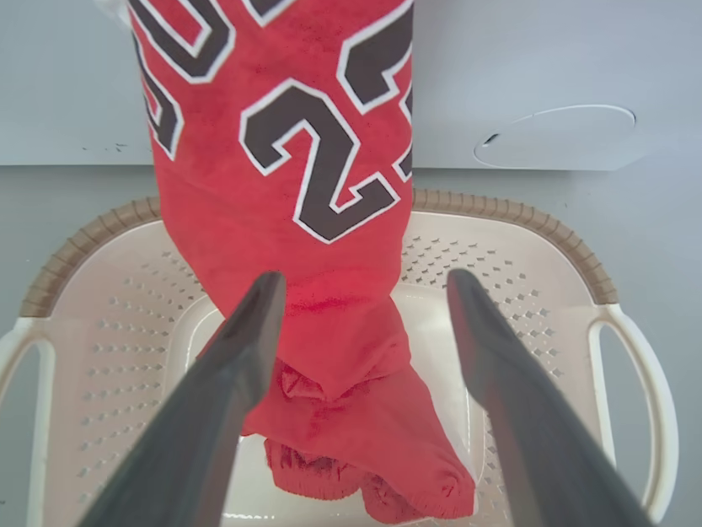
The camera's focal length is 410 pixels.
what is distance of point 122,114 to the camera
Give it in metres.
0.260 metres

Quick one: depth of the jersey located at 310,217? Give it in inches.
7.5 inches

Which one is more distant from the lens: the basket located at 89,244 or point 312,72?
the basket located at 89,244

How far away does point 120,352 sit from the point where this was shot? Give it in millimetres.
257 millimetres

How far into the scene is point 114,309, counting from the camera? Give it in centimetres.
24.1 centimetres

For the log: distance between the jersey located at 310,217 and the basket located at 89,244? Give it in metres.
0.107 metres

